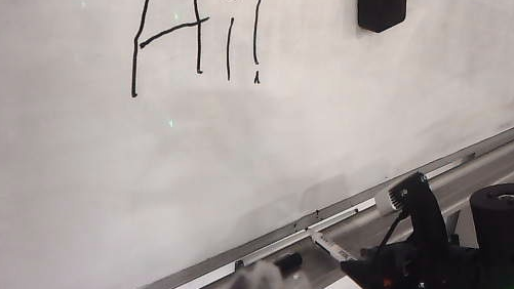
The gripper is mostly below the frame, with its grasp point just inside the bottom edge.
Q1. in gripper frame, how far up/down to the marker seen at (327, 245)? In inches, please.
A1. down by 9.4in

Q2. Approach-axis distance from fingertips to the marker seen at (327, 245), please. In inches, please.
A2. 10.9in

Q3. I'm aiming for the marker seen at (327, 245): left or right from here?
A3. right

